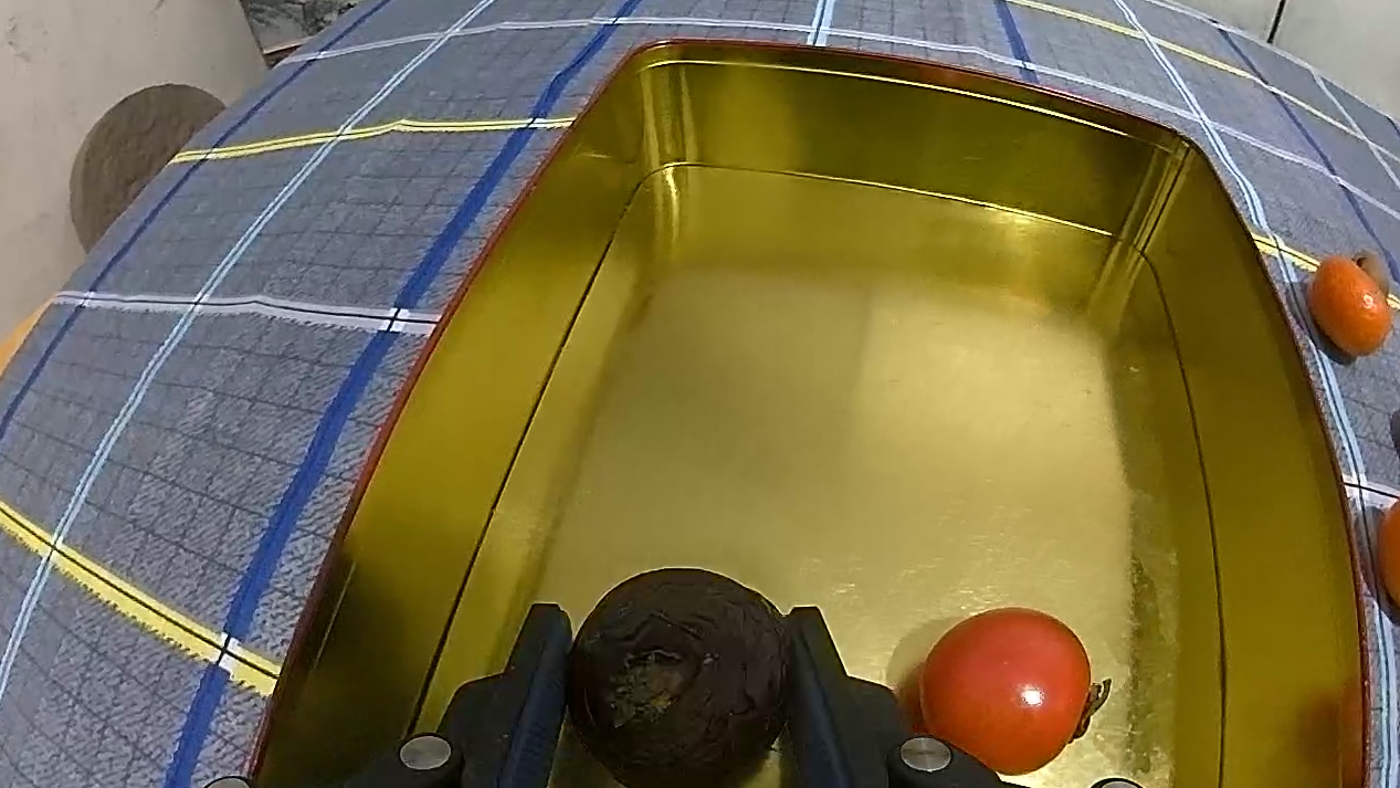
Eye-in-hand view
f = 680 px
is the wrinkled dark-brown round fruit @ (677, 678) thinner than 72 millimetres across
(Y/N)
Y
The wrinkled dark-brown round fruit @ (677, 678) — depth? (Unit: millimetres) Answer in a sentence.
Measured from the camera, the wrinkled dark-brown round fruit @ (677, 678) is 102 millimetres away.
